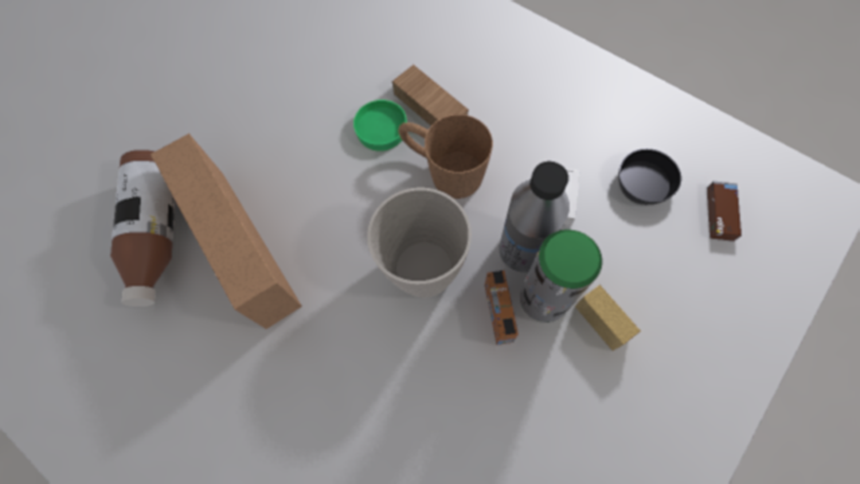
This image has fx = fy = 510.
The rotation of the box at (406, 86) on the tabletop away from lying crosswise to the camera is 46 degrees.
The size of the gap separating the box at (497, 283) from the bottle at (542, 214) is 20mm.
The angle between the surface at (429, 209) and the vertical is 7 degrees.
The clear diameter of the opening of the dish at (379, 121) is 62mm.
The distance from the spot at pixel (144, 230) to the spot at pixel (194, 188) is 79mm.
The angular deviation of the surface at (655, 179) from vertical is 90 degrees.
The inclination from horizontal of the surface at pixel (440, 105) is 0 degrees.
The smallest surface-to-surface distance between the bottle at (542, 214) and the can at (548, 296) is 7mm.
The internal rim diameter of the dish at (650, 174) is 67mm.
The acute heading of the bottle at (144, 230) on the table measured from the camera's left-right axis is 82 degrees.
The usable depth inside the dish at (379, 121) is 13mm.
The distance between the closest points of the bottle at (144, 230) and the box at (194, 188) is 6mm.
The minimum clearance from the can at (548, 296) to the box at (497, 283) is 16mm.
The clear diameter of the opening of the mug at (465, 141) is 71mm.
